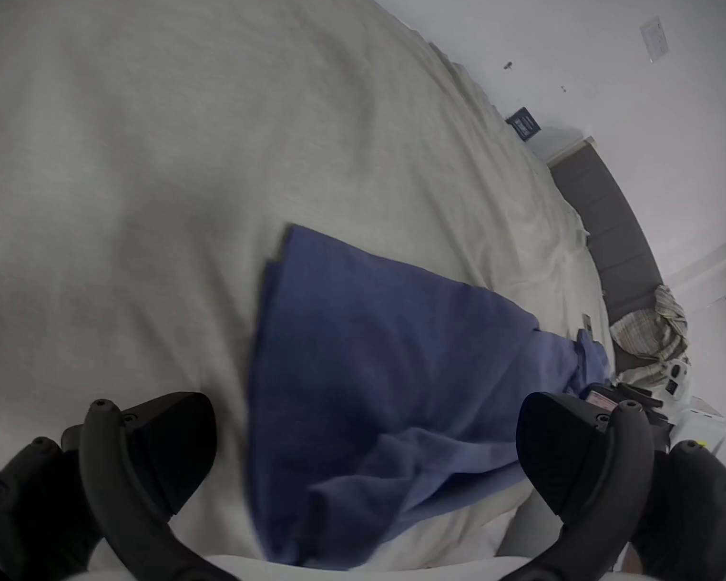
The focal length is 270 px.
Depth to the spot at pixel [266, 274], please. Around 11.3cm
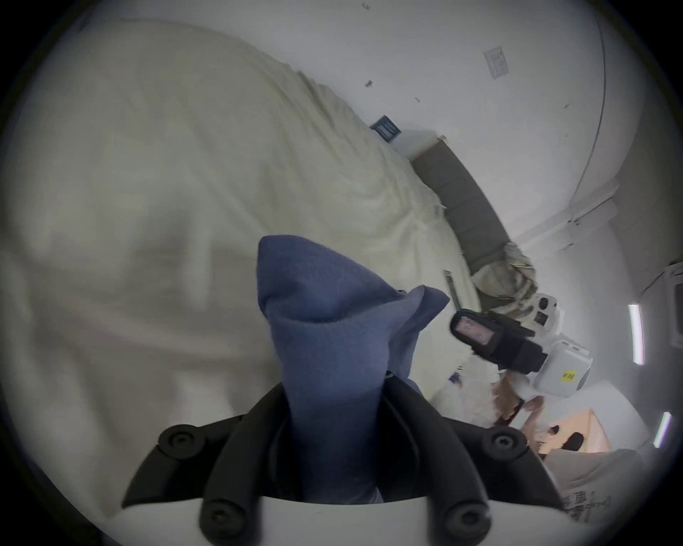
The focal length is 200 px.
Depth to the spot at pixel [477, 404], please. Around 102.2cm
